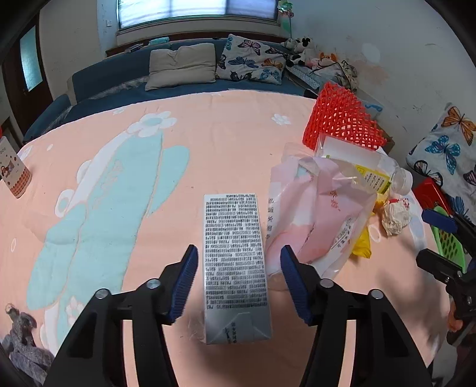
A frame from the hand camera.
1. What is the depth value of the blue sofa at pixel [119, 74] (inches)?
43.4in
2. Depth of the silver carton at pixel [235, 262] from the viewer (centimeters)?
10.8cm
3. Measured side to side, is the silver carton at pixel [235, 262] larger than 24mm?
yes
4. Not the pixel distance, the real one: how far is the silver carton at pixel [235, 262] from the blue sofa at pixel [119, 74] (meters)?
1.901m
